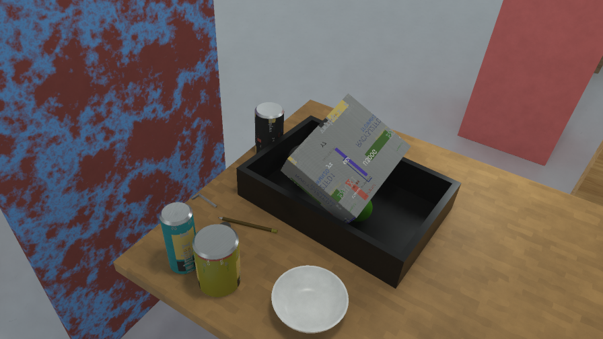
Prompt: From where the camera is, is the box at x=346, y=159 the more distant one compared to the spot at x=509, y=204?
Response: No

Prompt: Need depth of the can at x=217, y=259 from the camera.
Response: 69.4 centimetres

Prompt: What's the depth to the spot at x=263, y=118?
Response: 97.8 centimetres

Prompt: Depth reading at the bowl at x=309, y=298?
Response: 76.4 centimetres

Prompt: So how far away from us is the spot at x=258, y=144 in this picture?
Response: 103.3 centimetres

